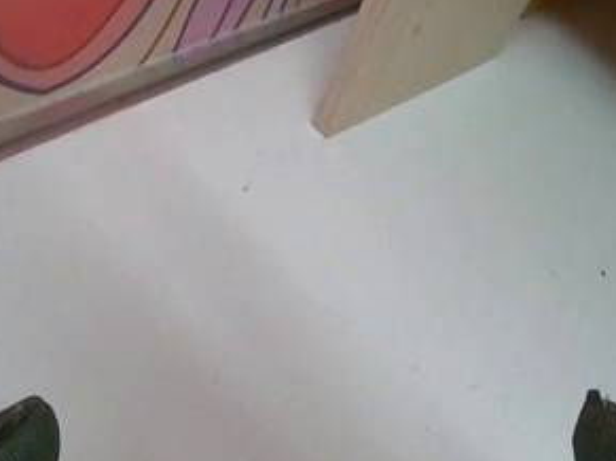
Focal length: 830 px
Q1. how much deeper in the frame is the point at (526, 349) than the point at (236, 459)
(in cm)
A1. roughly 7.4 cm

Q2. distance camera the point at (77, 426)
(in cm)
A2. roughly 27.7 cm

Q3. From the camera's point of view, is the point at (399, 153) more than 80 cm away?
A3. no

